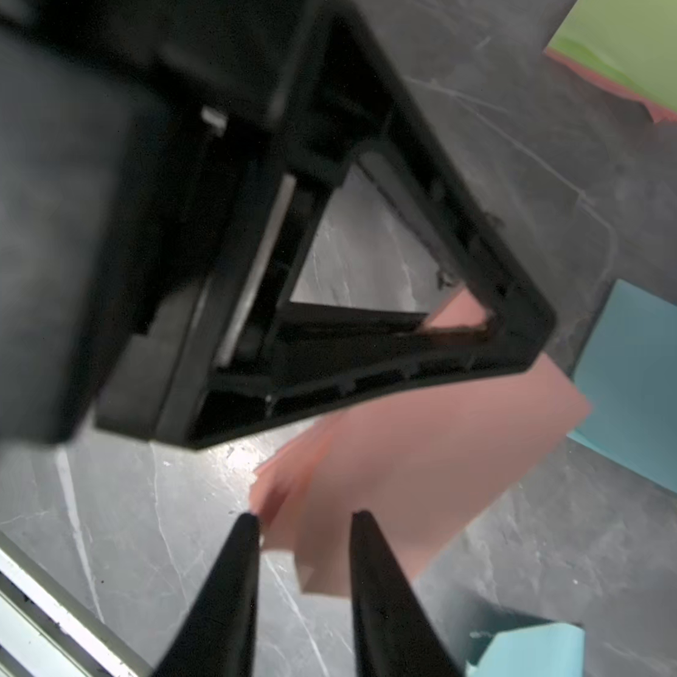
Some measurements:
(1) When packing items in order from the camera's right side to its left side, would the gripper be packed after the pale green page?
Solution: yes
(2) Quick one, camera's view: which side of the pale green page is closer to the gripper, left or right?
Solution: left
